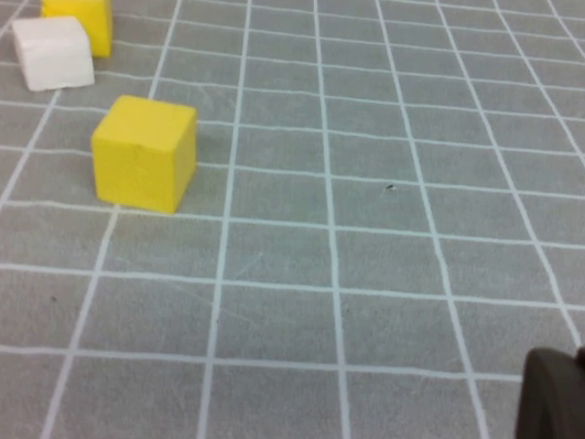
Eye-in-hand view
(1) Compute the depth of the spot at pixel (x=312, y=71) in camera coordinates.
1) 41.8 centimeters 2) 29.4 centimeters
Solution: 1
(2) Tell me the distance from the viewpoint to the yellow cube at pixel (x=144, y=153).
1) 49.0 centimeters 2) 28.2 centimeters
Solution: 2
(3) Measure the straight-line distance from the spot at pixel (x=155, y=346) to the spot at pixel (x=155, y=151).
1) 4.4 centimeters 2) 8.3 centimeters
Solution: 2
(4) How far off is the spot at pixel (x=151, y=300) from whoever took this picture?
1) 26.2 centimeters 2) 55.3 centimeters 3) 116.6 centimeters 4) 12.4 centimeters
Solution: 1
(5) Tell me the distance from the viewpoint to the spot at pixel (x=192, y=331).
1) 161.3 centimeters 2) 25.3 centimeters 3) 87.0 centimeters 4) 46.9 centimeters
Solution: 2
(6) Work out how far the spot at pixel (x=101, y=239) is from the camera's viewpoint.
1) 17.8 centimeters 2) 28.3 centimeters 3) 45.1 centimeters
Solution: 2
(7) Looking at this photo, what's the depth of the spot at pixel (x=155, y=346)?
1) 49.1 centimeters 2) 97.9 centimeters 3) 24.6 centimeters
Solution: 3
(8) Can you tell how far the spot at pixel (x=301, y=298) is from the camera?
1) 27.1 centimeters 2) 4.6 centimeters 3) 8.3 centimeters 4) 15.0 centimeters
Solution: 1
